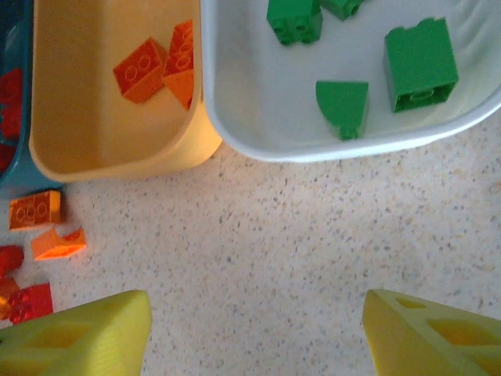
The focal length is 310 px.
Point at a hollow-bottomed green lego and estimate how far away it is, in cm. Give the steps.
Location: (419, 63)
Opposite edges: (411, 28), (428, 105)
Apparent size = √((428 − 411)² + (105 − 28)²) = 79 px
True size ≈ 4.7 cm
Distance = focal length × true size ÷ apparent size = 310 × 4.7 ÷ 79 = 18.4 cm
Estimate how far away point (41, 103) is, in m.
0.252
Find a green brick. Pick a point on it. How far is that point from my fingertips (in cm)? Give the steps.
Where the fingertips would meet: at (256, 305), depth ≈ 9.3 cm
Green brick: at (343, 101), depth ≈ 18.4 cm
Forward = object depth − fingertip depth = 18.4 − 9.3 = 9.1 cm
Right of the fingertips ≈ 5.4 cm
Down from the fingertips ≈ -8.9 cm
Total distance = √(forward² + right² + down²) = √(9.1² + 5.4² + (-8.9)²) = 13.8 cm
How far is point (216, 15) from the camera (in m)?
0.198
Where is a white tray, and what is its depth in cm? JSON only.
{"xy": [260, 81], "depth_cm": 23.7}
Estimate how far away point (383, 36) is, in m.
0.209
